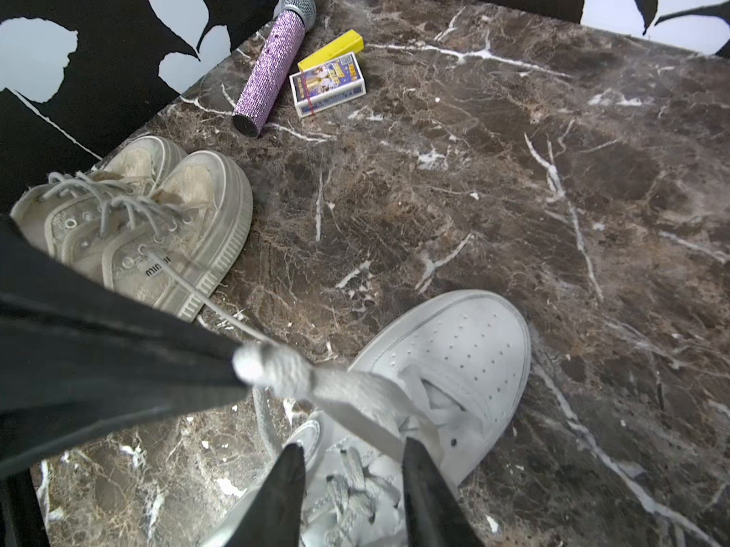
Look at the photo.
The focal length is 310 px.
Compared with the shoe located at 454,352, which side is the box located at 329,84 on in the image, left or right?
left
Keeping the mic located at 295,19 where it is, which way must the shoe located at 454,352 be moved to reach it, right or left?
left
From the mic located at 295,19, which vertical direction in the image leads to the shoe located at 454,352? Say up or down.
down
